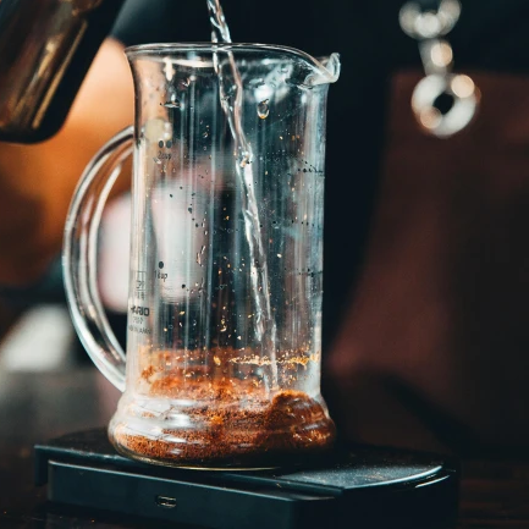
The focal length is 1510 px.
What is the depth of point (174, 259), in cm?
55.1
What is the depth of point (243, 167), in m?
0.550
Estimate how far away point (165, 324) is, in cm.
55.1
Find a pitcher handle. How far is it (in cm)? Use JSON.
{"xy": [87, 258], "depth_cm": 58.8}
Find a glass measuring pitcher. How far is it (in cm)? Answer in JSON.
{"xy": [214, 257], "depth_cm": 54.6}
